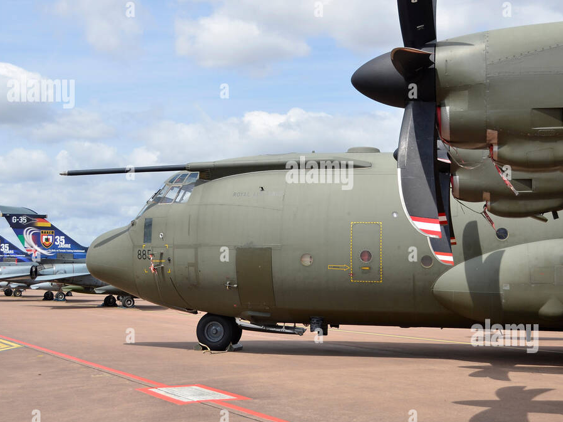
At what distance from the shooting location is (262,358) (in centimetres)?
1495

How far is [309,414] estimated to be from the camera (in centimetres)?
870

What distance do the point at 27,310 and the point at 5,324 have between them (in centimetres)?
1189

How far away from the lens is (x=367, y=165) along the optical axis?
15.1 metres

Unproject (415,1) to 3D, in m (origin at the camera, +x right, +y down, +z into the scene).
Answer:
(1.78, -2.79, 8.31)

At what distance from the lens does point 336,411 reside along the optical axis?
29.4ft

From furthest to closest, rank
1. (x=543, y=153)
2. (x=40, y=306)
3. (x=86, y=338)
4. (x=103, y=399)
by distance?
(x=40, y=306) > (x=86, y=338) > (x=103, y=399) > (x=543, y=153)

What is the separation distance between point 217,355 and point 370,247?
4635 mm

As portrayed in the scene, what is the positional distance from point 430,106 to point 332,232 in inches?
240

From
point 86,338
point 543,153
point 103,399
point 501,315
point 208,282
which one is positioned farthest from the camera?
point 86,338

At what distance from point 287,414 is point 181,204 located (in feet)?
28.1

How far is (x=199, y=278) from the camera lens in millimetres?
15630

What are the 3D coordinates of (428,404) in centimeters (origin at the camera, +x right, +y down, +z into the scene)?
(219, 289, 937)

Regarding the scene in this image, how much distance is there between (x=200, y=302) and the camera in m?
15.9

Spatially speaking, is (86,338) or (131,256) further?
(86,338)

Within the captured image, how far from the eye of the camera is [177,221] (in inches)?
635

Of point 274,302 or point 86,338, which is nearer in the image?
point 274,302

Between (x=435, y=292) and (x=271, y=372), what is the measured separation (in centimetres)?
392

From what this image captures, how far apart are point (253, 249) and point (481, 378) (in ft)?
19.5

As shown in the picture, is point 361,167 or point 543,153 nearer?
point 543,153

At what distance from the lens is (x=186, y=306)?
53.2 feet

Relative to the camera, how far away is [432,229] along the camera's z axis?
8668 mm

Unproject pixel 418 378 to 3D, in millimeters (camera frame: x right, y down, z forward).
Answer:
(2595, 3163, 11884)
